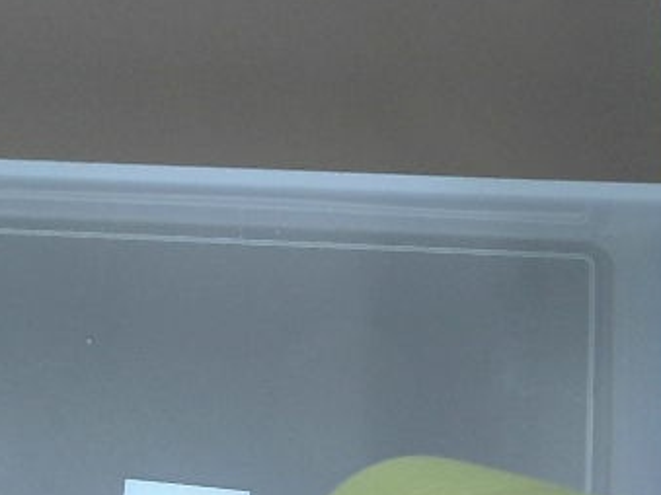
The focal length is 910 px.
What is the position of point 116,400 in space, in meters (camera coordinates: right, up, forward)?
(-0.078, -0.056, 0.327)

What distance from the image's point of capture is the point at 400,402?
1.097ft

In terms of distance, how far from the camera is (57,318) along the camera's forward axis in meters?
0.326

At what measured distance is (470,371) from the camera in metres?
0.336

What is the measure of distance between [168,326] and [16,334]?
5.6cm

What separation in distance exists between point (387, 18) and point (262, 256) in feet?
0.329

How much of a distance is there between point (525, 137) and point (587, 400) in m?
0.097

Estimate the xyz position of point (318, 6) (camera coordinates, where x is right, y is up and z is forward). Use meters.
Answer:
(-0.004, 0.090, 0.336)

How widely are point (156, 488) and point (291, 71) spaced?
160mm

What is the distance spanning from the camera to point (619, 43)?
34.4 cm

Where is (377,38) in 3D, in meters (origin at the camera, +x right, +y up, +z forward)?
(0.017, 0.078, 0.338)

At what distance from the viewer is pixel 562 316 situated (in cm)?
33.9

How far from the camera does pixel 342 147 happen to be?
0.336 meters

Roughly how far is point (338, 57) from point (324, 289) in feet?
0.283

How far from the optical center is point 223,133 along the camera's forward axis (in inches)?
13.12

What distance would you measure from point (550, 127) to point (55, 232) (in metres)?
0.186

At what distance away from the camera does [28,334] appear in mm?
325

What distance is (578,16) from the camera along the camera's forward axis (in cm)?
34.3
